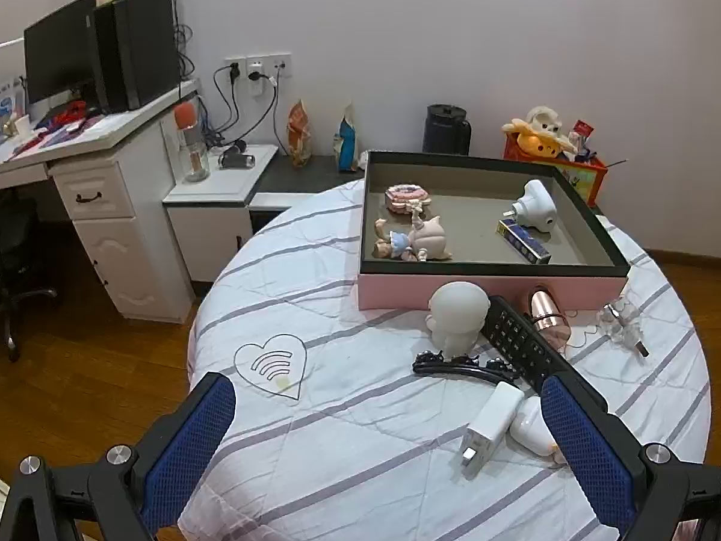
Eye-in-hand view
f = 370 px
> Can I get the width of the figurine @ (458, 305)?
around 4.5 cm
